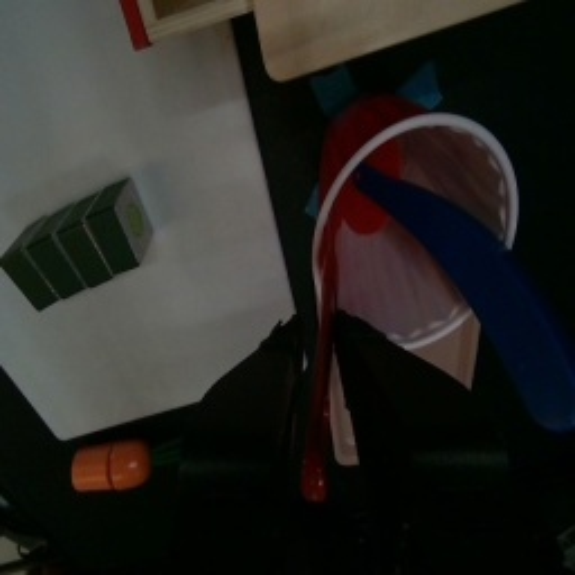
Measure the orange toy @ x=108, y=466 for me, longest side.
Maybe 8.0 centimeters.

How far into the scene is the orange toy @ x=108, y=466, counting from the camera?
I'd say 36.1 centimeters.

